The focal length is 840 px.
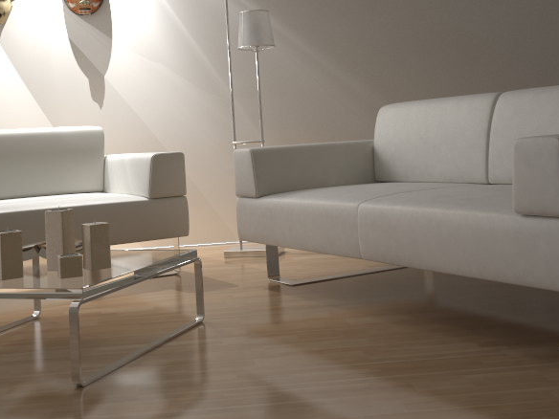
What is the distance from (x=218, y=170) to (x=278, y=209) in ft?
5.87

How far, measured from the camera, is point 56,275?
8.31 ft

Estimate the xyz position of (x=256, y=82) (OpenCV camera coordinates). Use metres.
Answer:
(-0.14, -0.77, 5.06)

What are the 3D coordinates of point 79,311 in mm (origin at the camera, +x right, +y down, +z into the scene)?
(-767, 385, 3290)

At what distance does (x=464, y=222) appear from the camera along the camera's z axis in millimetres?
2456

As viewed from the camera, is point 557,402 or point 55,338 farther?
point 55,338

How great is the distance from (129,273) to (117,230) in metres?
1.27

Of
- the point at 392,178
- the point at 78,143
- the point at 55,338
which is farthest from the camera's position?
the point at 78,143

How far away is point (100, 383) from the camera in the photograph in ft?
7.56

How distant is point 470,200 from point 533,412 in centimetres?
81

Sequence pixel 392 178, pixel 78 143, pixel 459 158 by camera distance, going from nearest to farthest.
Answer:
pixel 459 158
pixel 392 178
pixel 78 143

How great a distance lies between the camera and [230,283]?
3729 mm

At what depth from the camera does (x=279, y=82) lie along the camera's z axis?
5.08m

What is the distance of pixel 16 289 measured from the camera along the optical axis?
2.33m

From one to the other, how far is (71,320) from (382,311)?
3.85 ft

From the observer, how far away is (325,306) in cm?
314

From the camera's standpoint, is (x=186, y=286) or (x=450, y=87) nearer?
(x=186, y=286)

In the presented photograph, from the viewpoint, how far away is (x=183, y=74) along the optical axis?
197 inches

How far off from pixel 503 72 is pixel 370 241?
9.12ft

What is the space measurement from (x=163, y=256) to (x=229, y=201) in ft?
7.57

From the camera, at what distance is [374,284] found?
11.5 feet

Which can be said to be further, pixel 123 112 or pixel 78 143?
pixel 123 112

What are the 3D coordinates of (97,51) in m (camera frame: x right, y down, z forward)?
(-1.10, -0.95, 4.95)
